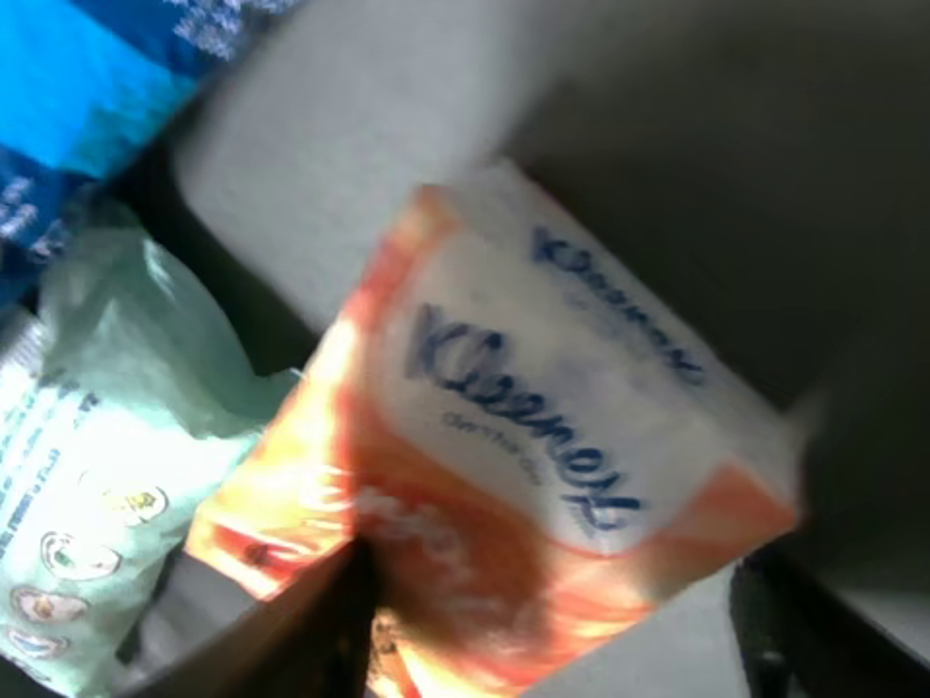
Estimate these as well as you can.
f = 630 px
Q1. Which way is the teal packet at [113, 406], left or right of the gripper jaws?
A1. left

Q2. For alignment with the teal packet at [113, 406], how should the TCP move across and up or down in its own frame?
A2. 6.2 cm to the left and 2.5 cm up

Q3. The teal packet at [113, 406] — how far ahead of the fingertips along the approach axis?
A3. 0.6 cm

